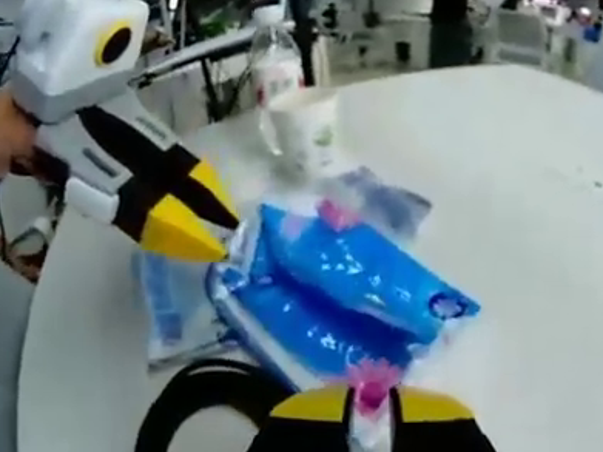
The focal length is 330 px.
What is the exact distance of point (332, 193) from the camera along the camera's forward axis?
279mm

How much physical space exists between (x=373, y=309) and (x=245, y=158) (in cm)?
30.0

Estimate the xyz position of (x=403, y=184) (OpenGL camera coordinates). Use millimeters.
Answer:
(94, 40, -293)

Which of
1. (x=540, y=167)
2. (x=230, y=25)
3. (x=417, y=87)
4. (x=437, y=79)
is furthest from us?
(x=230, y=25)

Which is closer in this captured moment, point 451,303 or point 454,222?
point 451,303

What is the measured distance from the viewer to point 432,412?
78 mm

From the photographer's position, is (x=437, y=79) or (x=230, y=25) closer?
(x=437, y=79)

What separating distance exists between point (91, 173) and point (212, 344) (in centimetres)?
12.0

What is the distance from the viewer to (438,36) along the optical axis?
283.2 cm

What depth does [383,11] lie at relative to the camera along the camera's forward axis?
399.1cm

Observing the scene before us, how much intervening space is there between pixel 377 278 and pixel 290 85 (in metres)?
0.255

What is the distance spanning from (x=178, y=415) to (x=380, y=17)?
515.3cm

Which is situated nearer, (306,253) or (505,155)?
(306,253)

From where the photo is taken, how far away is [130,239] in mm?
313

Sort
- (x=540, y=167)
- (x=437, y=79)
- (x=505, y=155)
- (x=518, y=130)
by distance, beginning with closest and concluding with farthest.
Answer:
(x=540, y=167)
(x=505, y=155)
(x=518, y=130)
(x=437, y=79)

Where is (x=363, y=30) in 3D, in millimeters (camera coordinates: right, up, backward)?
(762, 2886, -4126)

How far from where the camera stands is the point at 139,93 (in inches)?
61.74

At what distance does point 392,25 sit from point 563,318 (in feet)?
15.636

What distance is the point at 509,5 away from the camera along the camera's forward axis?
179.3 centimetres

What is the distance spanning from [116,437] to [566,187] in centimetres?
42.8

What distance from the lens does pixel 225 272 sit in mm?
192

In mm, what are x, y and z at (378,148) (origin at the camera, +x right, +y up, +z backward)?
(86, 89, -361)

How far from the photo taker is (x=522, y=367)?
0.438ft
